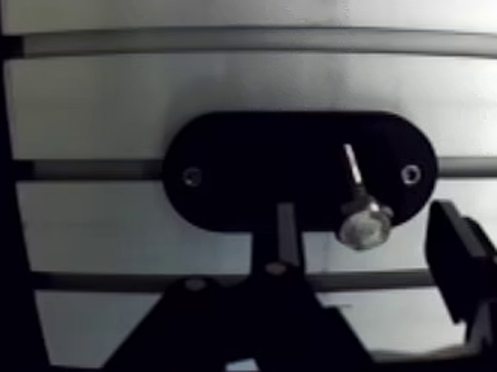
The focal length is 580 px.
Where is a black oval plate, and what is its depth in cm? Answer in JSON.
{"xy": [231, 174], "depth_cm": 21.1}
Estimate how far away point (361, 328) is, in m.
0.247
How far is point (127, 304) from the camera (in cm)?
24.0
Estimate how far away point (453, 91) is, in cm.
21.9
